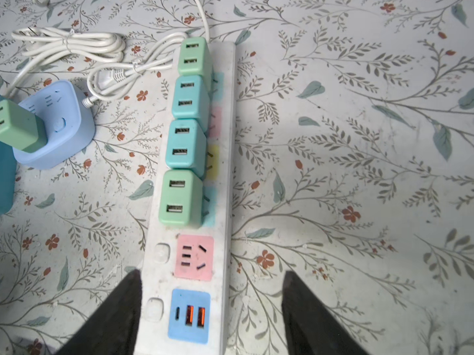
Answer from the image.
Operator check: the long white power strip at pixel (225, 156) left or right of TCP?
right

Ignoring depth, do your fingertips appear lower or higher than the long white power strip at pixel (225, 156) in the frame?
lower

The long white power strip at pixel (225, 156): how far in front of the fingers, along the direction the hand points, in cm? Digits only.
13.6

